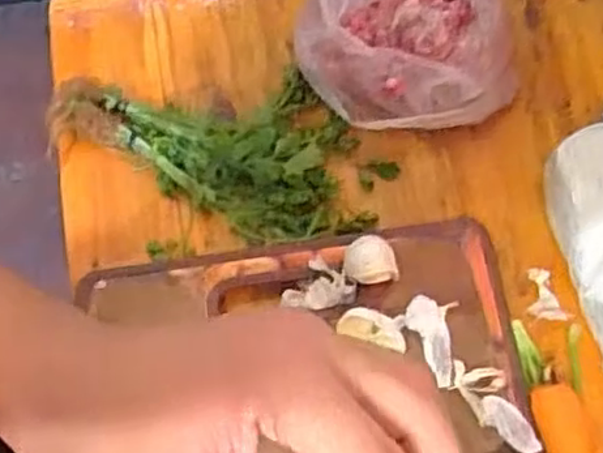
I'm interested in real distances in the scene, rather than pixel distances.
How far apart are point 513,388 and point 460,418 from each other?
1.71 inches

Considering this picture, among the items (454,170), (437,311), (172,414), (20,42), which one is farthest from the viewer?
(20,42)

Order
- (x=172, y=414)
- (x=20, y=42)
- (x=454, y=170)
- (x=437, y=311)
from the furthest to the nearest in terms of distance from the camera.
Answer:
(x=20, y=42) > (x=454, y=170) > (x=437, y=311) > (x=172, y=414)

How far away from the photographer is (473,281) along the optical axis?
58.6 cm

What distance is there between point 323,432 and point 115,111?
44.9 centimetres

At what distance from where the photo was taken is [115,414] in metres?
0.253

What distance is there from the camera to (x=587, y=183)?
21.83 inches

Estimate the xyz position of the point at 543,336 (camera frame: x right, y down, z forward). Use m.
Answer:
(0.169, 0.076, 0.593)

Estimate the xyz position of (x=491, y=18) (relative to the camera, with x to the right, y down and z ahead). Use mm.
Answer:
(143, -156, 626)

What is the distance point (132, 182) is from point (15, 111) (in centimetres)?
95.3

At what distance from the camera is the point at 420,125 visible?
63.0 cm

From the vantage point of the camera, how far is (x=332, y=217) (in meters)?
0.617

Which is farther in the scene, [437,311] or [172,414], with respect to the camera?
[437,311]

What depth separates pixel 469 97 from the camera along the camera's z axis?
1.993ft

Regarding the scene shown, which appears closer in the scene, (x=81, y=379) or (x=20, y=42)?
(x=81, y=379)

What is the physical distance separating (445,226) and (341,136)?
0.109 m

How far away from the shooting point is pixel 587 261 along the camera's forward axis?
21.19 inches

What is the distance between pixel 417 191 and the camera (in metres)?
0.643

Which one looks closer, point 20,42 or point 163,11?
point 163,11

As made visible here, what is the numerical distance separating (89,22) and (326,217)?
266mm

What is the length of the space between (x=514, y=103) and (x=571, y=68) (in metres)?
0.060

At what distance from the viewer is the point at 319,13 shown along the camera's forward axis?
62.5 centimetres

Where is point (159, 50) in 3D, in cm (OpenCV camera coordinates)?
(-11.8, -14.6, 68.0)
